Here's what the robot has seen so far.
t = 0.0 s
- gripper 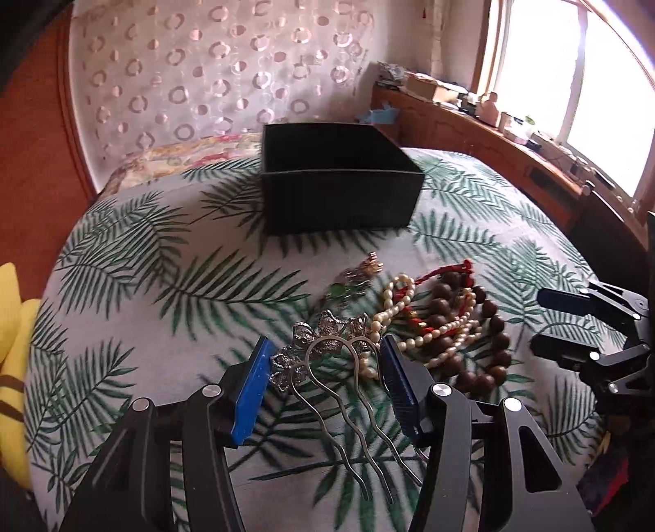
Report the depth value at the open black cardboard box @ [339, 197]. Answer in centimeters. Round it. Approx. 18 cm.
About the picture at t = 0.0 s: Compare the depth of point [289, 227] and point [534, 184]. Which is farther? Point [534, 184].
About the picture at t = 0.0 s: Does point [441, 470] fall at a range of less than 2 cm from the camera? No.
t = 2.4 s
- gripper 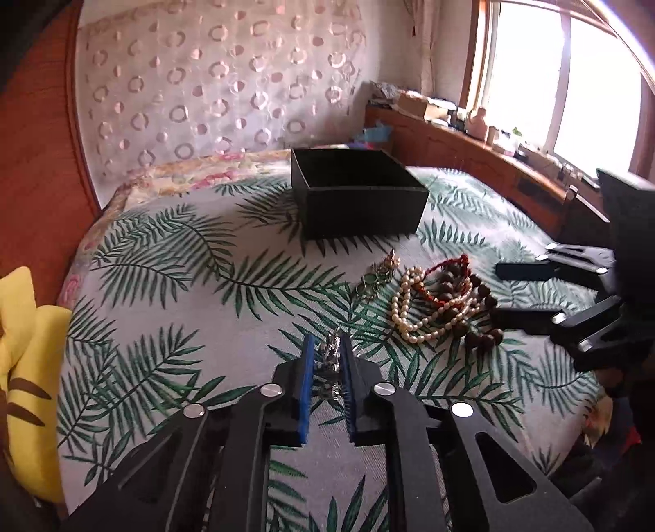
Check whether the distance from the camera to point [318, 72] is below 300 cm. Yes.
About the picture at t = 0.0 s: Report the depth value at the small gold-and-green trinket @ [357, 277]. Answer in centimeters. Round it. Approx. 18 cm.
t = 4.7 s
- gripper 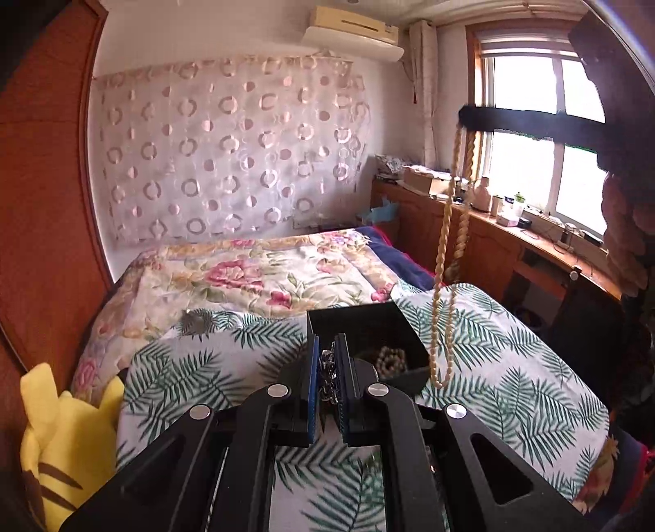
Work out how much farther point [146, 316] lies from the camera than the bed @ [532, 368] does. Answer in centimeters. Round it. Approx. 42 cm.
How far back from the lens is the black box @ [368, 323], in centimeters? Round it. Approx. 36 cm.
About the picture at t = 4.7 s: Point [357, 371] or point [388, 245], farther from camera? Point [388, 245].
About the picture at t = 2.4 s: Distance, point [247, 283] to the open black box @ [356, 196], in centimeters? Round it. Approx. 12 cm.
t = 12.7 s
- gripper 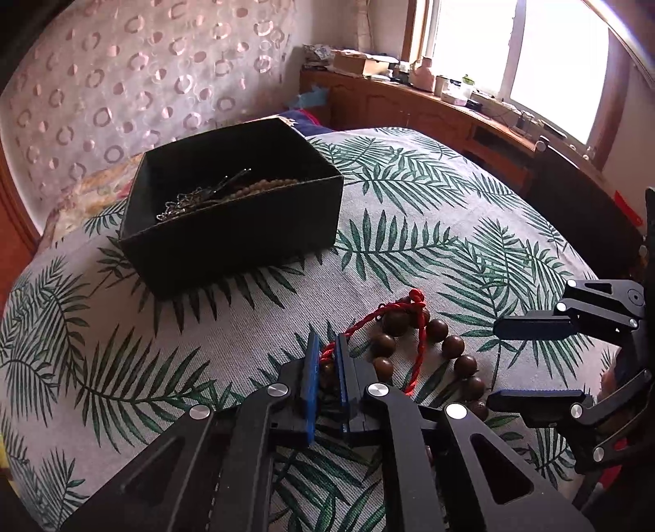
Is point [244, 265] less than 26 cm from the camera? Yes.
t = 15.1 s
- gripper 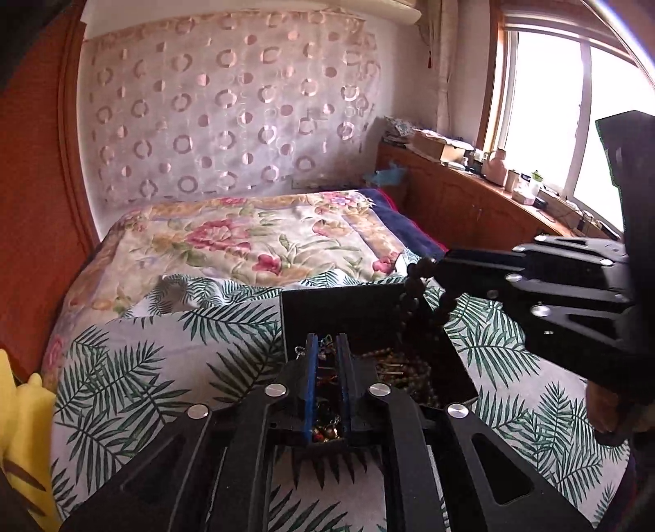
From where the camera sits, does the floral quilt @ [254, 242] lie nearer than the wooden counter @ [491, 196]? Yes.
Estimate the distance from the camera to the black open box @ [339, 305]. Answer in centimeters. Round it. Approx. 22 cm.
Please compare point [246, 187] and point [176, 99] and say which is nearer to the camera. Point [176, 99].
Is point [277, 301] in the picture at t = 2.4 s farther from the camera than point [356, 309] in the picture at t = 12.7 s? Yes.
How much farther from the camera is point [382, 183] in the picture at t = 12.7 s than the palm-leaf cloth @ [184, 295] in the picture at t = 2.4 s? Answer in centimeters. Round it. 5 cm.
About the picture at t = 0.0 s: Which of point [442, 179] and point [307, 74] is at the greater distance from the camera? Point [307, 74].
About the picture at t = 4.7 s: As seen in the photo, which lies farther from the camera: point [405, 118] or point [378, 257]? Point [405, 118].
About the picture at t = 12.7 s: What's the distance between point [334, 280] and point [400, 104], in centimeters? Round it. Approx. 149 cm.
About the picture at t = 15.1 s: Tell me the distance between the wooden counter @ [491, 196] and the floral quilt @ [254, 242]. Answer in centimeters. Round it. Approx. 125 cm.
